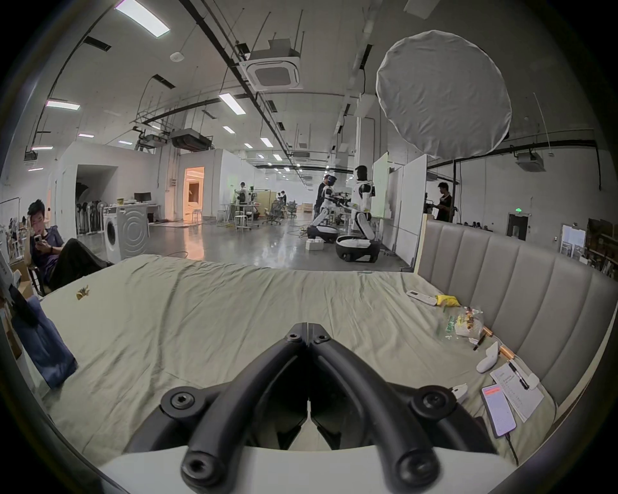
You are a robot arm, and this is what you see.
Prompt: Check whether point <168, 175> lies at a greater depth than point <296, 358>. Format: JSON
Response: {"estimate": true}

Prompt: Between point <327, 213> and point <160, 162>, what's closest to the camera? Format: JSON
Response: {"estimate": "point <327, 213>"}

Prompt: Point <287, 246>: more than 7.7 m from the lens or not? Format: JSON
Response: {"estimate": false}

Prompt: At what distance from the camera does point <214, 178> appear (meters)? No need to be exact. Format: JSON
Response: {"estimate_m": 6.3}

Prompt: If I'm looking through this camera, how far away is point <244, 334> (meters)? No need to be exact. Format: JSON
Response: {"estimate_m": 0.5}

